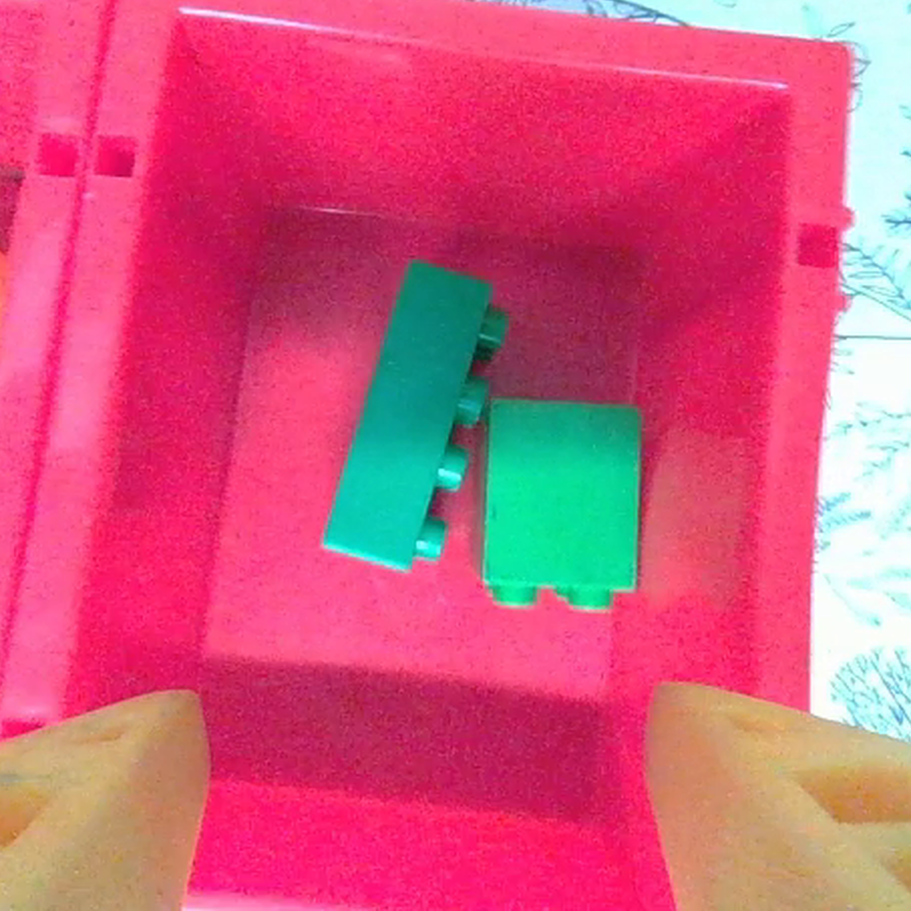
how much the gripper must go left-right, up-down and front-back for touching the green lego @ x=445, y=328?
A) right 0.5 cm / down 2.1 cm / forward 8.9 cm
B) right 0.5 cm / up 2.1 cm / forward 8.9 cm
B
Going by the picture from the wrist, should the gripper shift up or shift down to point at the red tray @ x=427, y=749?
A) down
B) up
A
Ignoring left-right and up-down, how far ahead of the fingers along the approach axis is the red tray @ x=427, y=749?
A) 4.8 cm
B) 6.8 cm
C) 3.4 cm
B
